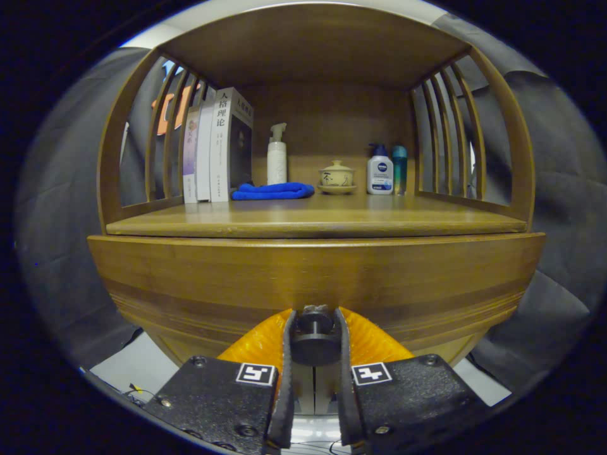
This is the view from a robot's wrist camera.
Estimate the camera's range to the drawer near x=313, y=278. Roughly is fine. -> 14 centimeters
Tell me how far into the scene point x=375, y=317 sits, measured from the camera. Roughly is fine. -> 15 centimeters
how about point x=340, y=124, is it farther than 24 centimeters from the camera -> yes
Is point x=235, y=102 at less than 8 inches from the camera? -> no
